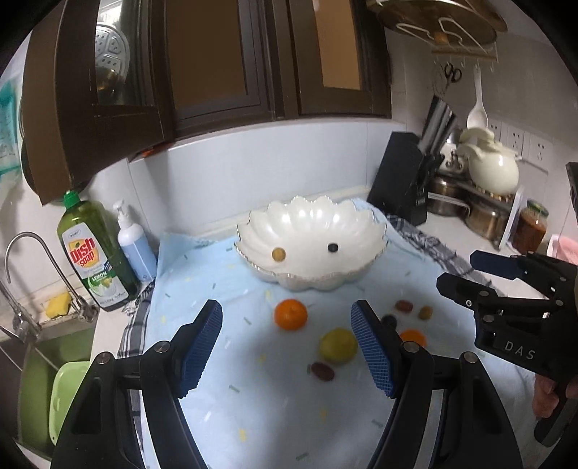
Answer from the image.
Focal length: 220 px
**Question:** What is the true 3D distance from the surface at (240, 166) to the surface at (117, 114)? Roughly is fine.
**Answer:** 29 cm.

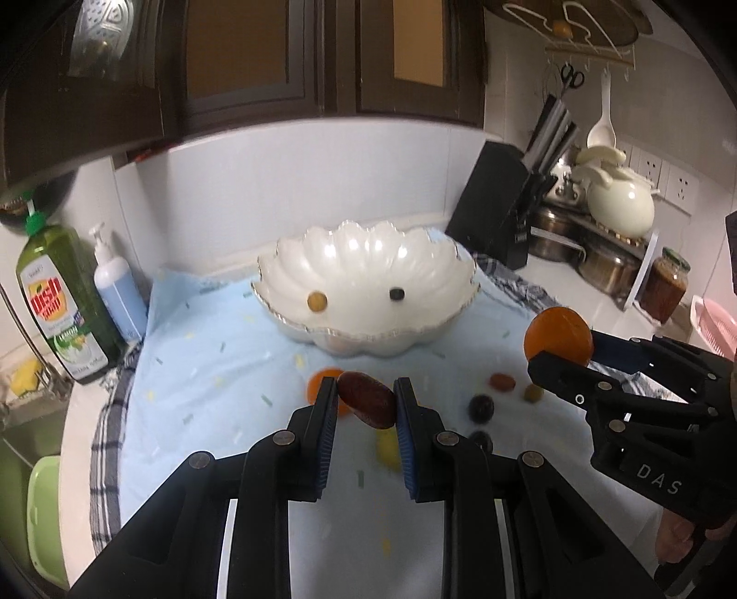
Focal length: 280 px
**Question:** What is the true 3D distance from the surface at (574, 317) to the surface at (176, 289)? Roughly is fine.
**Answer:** 47 cm.

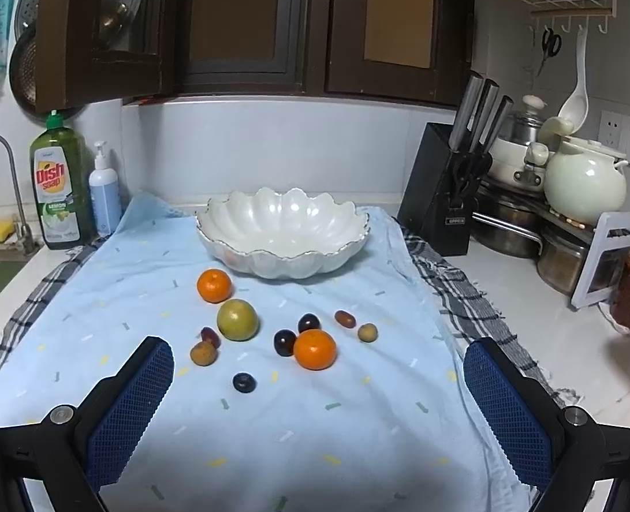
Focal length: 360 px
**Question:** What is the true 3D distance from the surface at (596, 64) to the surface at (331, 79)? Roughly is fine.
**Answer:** 57 cm.

